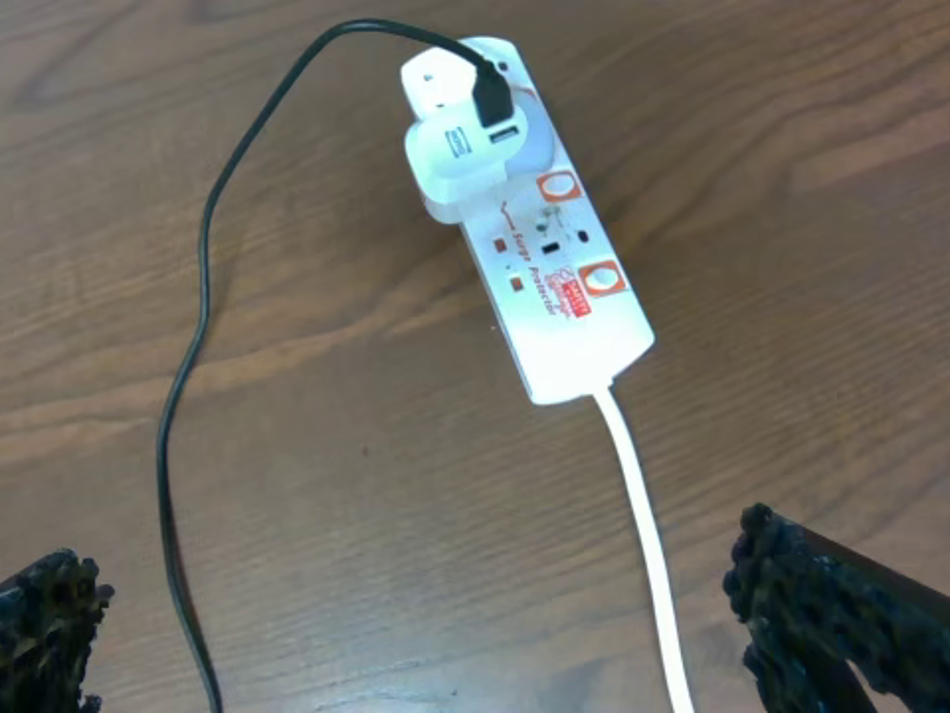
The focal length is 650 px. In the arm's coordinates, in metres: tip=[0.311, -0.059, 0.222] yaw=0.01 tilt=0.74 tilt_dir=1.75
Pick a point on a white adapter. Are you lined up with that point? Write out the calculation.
White adapter: at (497, 177)
Going straight down, the gripper lands at: (462, 561)
Offset right in the picture ≈ 0.024 m
Offset up in the picture ≈ 0.175 m
Picture right, in the arm's axes = (cos(yaw), sin(yaw)) = (cos(0.01), sin(0.01)) = (1.000, 0.010)
Picture up, in the arm's axes = (-sin(yaw), cos(yaw)) = (-0.010, 1.000)
Move = offset right * picture right + offset up * picture up = 0.024 * (1.000, 0.010) + 0.175 * (-0.010, 1.000) = (0.022, 0.175) m
Target = tip + move = (0.311, -0.059) + (0.022, 0.175) = (0.333, 0.116) m
Distance to move = sqrt(0.022^2 + 0.175^2) = 0.176 m
Lined up (within 0.02 m)? 0.176 >= 0.02, so no
